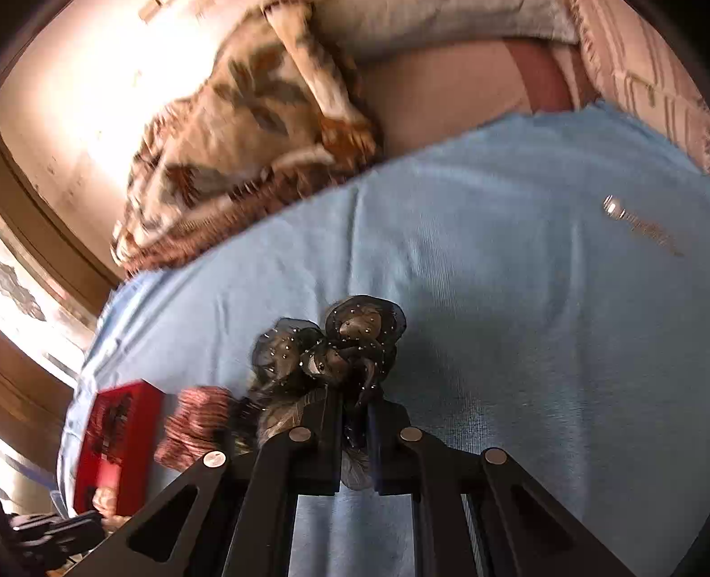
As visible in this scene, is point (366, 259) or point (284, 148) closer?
point (366, 259)

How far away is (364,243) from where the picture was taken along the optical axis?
10.04 inches

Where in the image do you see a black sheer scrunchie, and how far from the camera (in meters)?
(349, 343), 0.111 meters

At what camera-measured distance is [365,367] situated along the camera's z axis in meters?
0.10

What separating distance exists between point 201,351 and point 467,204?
315mm

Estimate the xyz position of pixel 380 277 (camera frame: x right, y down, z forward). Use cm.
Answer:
(2.0, -0.8, 21.8)

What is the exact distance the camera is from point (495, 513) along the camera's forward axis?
0.142 feet

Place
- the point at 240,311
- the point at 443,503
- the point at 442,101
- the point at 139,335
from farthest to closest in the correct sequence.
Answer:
1. the point at 139,335
2. the point at 442,101
3. the point at 240,311
4. the point at 443,503

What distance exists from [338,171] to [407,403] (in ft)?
1.09

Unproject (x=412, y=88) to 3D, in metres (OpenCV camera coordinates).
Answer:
(0.082, -0.283, 0.308)

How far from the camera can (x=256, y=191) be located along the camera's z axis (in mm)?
395

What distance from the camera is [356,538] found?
102mm

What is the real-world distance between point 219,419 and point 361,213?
0.794 ft

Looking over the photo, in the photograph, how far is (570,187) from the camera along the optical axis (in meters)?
0.18

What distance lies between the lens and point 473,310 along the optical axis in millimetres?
162

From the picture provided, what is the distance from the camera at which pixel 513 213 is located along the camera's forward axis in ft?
0.63

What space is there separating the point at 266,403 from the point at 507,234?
19.6cm

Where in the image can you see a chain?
(632, 220)

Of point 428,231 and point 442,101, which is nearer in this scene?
point 428,231
